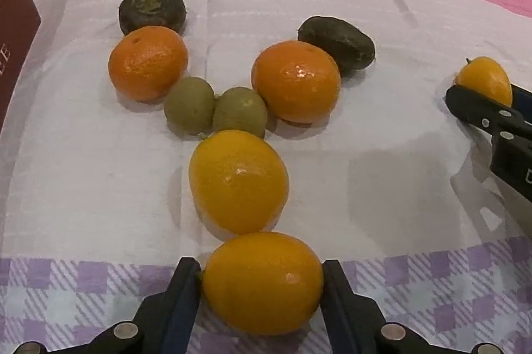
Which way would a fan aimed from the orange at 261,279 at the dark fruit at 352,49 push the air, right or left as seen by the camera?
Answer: right
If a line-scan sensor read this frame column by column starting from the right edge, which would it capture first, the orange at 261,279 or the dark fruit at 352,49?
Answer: the dark fruit
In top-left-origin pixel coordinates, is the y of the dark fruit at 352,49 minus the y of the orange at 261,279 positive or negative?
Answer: negative
